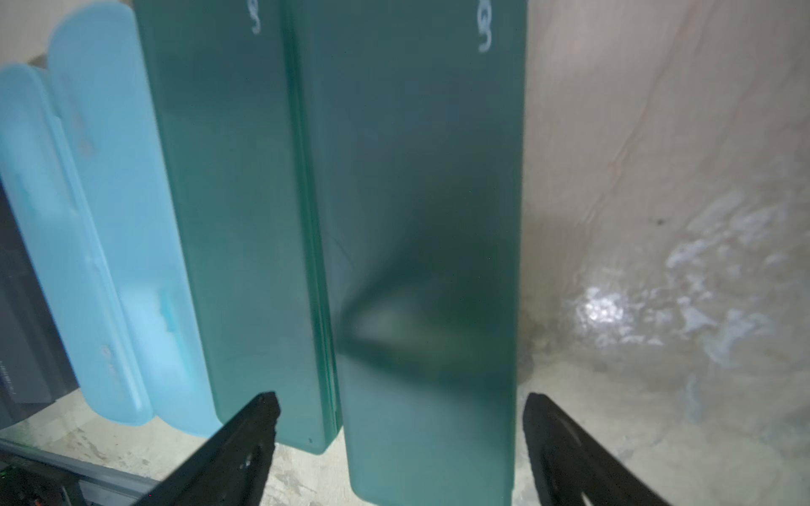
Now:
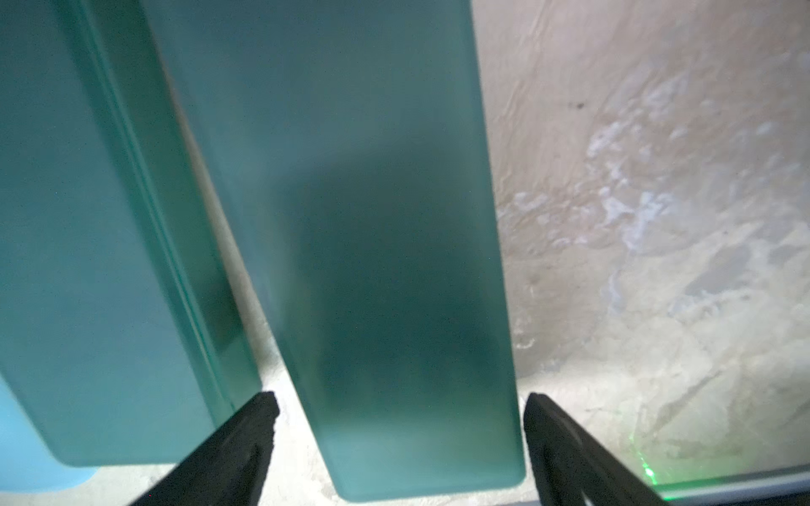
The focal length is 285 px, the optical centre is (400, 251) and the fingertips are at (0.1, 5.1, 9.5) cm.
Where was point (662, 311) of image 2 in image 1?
[754, 434]
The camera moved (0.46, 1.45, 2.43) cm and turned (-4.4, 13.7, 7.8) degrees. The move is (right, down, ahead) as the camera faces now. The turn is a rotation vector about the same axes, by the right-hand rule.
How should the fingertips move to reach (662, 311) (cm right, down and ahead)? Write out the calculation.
In image 1: (754, 434)
Lens distortion: small
With the camera's turn undone = (754, 434) rotated by (4.4, -13.7, -7.8) degrees = (624, 337)
Parallax in x = 624 − 662 = -38 px
Pixels from centre = 624 − 400 = 224 px
Depth = (focal length × move right − pixels from centre × move ahead) / parallax = (285 × 0.46 − 224 × 2.43) / (-38) = (131.1 − 544.32) / (-38) = -413.22 / (-38) = 10.9 cm
Right of the camera = (x − centre x) × depth / focal length = (662 − 400) × 10.9 / 285 = 10.0 cm
Down from the camera = (y − centre y) × depth / focal length = (311 − 251) × 10.9 / 285 = 2.3 cm
From the fingertips = (right, down, depth) − fingertips = (10.0, 2.3, 10.9) − (0.1, 5.1, 9.5) = (9.9, -2.8, 1.4) cm
Between the fingers? no
